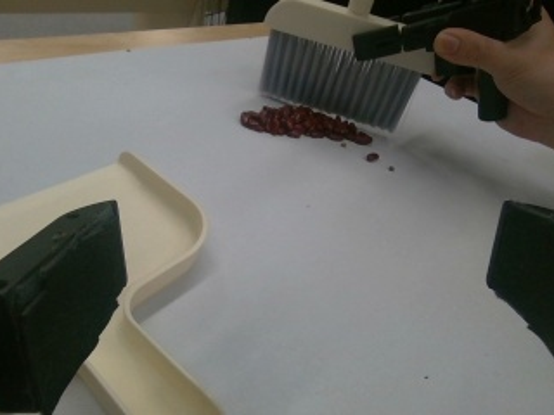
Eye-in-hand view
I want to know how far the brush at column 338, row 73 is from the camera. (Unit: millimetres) about 369 mm
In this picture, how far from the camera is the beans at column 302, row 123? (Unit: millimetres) about 361 mm
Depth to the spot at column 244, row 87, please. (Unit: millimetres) about 412 mm
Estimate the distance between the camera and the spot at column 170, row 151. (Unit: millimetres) about 288 mm
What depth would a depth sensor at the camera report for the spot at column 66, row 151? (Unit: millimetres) about 259 mm
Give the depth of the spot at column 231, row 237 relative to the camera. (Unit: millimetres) about 236 mm
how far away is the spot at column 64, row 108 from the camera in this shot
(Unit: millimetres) about 298 mm
